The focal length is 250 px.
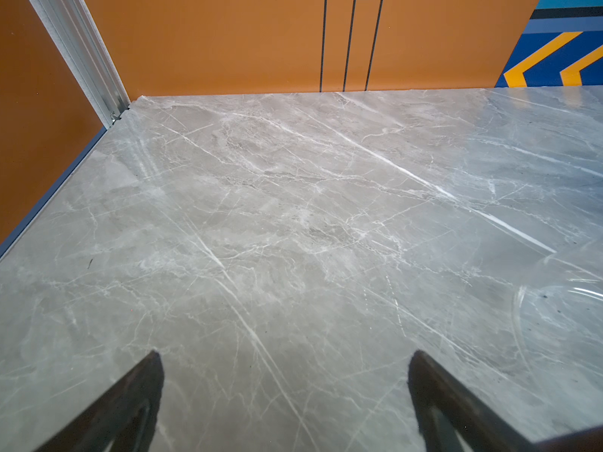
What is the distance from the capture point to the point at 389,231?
0.719ft

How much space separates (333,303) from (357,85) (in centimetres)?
35.6

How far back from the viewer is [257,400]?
0.144 meters

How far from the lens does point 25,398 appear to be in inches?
5.55

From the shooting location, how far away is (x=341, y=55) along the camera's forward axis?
379mm

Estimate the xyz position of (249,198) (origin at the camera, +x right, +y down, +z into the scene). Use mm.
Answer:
(-51, -25, 242)

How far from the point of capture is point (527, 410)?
5.71 inches

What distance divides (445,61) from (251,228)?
39.0 cm

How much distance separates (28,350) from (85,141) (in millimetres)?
300

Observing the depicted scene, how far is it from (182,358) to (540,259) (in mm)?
265

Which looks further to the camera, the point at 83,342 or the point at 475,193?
the point at 475,193

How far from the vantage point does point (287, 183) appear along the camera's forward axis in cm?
25.5

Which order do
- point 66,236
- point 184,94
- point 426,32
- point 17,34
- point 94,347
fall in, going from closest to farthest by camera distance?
1. point 94,347
2. point 66,236
3. point 17,34
4. point 426,32
5. point 184,94

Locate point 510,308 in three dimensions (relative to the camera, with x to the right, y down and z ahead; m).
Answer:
(0.139, 0.052, 0.179)

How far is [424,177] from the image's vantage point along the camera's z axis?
10.26 inches

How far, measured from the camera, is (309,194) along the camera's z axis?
9.69 inches

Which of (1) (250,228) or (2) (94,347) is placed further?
(1) (250,228)

